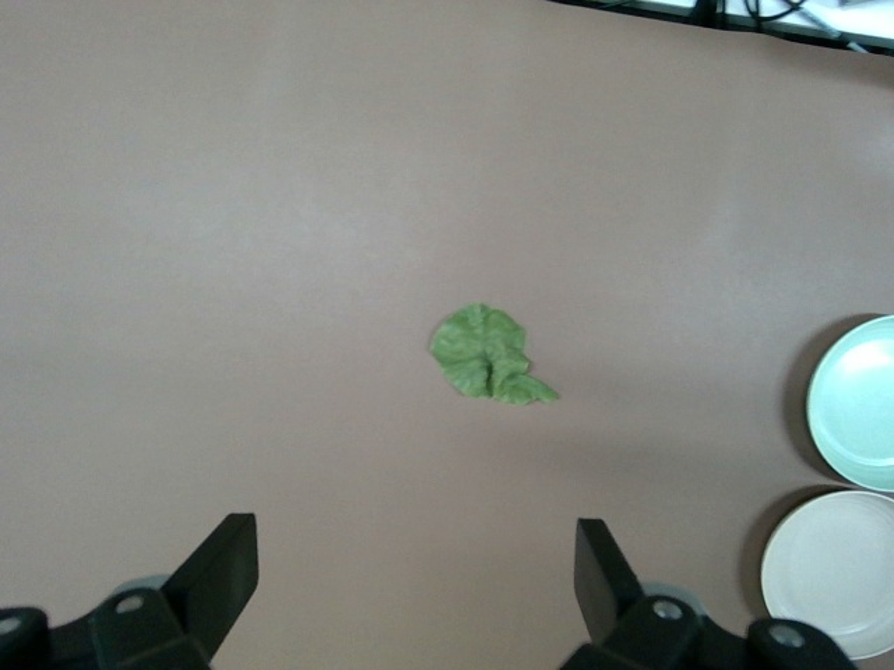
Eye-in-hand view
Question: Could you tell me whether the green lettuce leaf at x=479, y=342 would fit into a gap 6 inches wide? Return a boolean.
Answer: True

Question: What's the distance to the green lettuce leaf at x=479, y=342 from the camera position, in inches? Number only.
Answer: 23.9

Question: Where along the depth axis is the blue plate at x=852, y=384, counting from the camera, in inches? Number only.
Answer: 23.9

